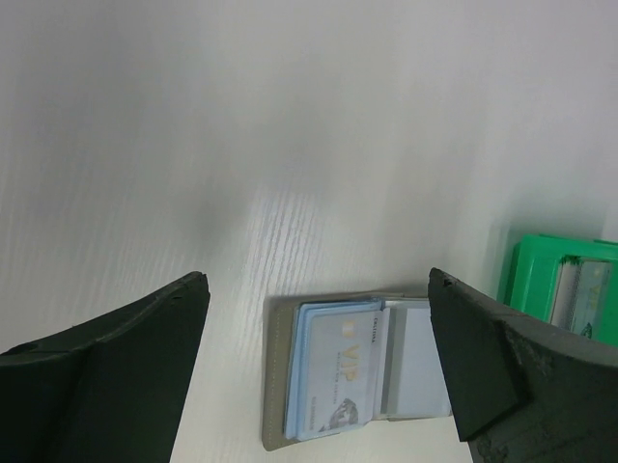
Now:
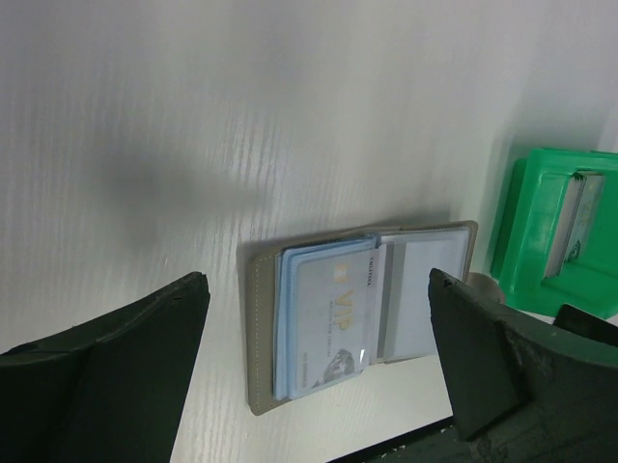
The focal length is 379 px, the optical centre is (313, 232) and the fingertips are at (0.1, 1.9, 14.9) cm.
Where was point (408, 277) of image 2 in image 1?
[410, 340]
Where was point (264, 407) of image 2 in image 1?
[274, 444]
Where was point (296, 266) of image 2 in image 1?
[311, 318]
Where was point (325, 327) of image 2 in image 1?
[333, 375]
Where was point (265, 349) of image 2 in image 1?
[279, 389]
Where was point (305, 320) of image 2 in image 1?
[315, 366]
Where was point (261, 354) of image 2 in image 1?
[276, 393]
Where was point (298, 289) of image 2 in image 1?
[311, 339]
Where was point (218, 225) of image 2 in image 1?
[251, 279]
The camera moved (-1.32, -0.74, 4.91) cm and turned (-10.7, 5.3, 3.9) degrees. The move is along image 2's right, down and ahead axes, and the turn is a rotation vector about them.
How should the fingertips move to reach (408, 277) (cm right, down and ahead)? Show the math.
Same point in image 1: (410, 340)
Lens distortion: small
With the camera's turn undone = (410, 340) rotated by (10.7, -5.3, -3.9) degrees = (375, 260)
Disparity in x = 375 − 408 = -33 px
Pixels from centre = 375 − 313 = 62 px
Depth = (focal length × move right − pixels from centre × move ahead) / disparity = (379 × (-1.32) − 62 × 4.91) / (-33) = (-500.28 − 304.42) / (-33) = -804.7 / (-33) = 24.4 cm
Right of the camera = (x − centre x) × depth / focal length = (408 − 313) × 24.4 / 379 = 6.1 cm
Down from the camera = (y − centre y) × depth / focal length = (277 − 232) × 24.4 / 379 = 2.9 cm
From the fingertips = (right, down, depth) − fingertips = (6.1, 2.9, 24.4) − (0.1, 1.9, 14.9) = (6.0, 1.0, 9.5) cm
Would closing now pinch that exact spot? no
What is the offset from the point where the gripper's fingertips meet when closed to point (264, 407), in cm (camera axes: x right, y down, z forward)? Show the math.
Same point in image 1: (274, 444)
Lens distortion: small
With the camera's turn undone = (274, 444) rotated by (10.7, -5.3, -3.9) degrees = (254, 364)
Disparity in y = 364 − 407 = -43 px
Pixels from centre = 364 − 232 = 132 px
Depth = (focal length × move down − pixels from centre × move ahead) / disparity = (379 × (-0.74) − 132 × 4.91) / (-43) = (-280.46 − 648.12) / (-43) = -928.58 / (-43) = 21.6 cm
Right of the camera ≈ -2.9 cm
Down from the camera ≈ 10.1 cm
From the fingertips = (right, down, depth) − fingertips = (-2.9, 10.1, 21.6) − (0.1, 1.9, 14.9) = (-3.0, 8.2, 6.7) cm
Would closing now pinch that exact spot? no
